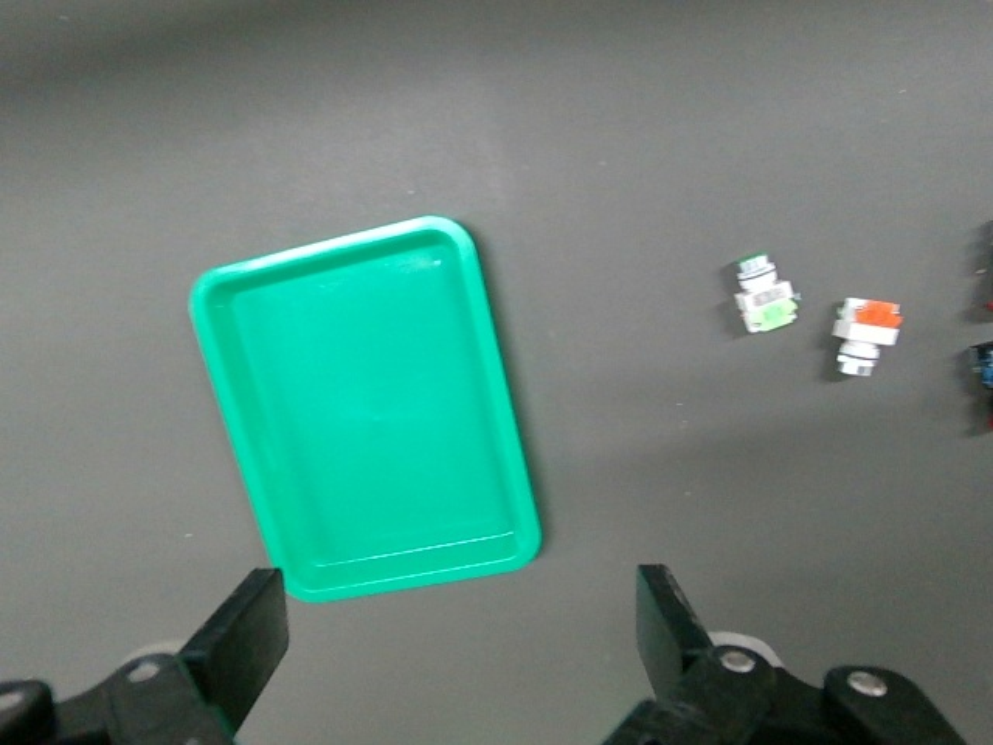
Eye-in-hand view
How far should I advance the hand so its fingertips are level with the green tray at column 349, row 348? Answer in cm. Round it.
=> 40
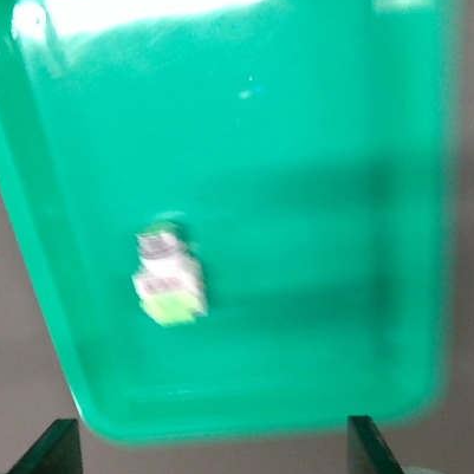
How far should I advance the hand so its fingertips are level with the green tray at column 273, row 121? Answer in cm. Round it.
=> 13
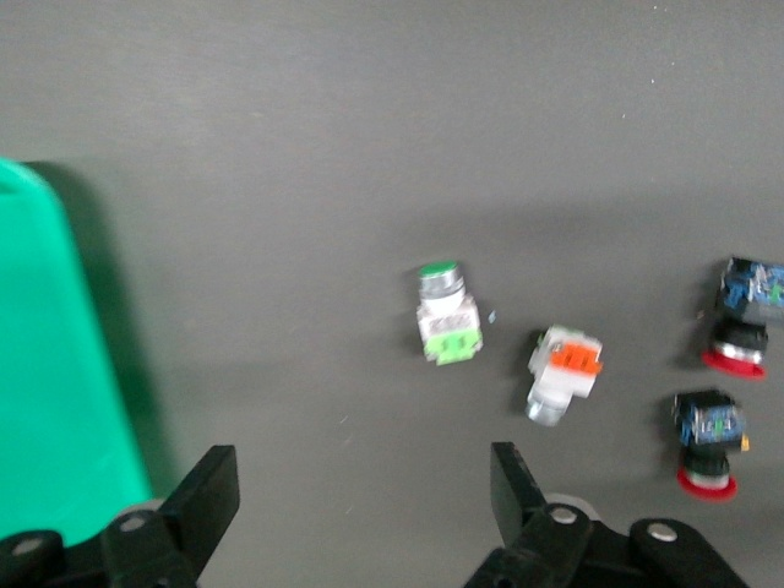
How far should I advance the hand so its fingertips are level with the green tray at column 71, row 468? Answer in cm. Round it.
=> 20
